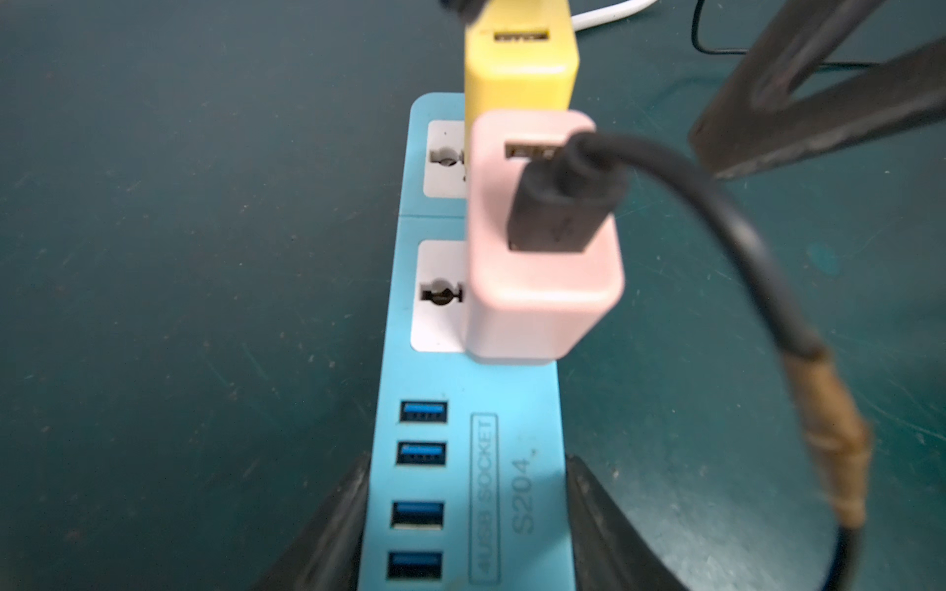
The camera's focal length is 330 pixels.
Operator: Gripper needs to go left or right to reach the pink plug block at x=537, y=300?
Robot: right
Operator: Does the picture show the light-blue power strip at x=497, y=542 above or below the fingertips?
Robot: below
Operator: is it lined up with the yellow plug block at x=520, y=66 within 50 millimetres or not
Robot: no
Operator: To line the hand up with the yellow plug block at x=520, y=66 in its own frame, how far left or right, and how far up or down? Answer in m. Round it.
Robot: right: 0.01, up: 0.10
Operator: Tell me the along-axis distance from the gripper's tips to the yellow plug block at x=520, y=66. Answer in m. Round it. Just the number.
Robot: 0.02
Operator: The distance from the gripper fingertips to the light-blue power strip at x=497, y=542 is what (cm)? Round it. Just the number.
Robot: 2
